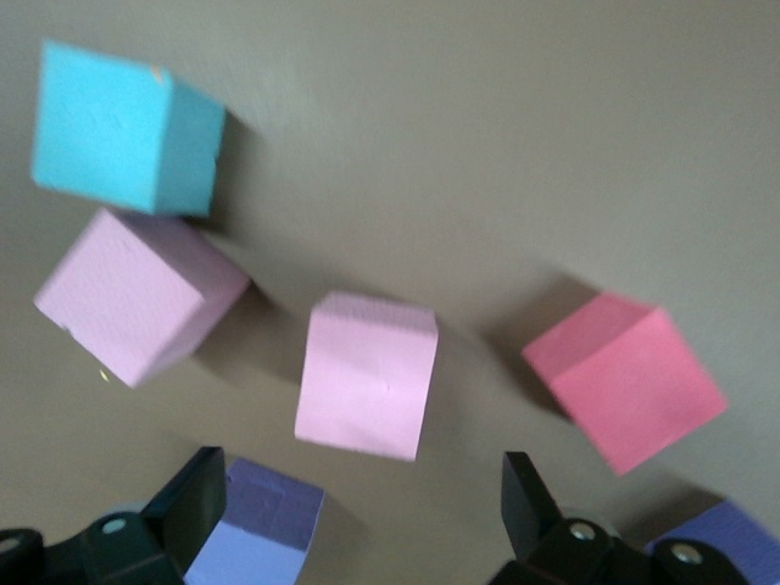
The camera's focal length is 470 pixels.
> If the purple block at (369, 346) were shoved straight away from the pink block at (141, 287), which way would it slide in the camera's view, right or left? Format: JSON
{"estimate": "right"}
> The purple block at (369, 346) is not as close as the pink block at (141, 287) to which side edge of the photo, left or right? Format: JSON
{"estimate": "left"}
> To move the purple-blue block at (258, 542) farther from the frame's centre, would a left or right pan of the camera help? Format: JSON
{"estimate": "right"}
